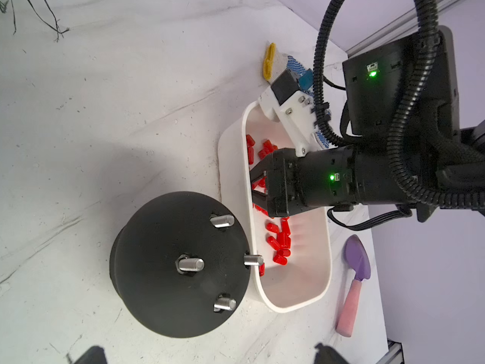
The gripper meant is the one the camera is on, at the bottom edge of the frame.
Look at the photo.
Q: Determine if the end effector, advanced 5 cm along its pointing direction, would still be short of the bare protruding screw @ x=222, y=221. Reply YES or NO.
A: YES
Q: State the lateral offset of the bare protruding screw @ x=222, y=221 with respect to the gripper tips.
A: Right: 0.5 cm
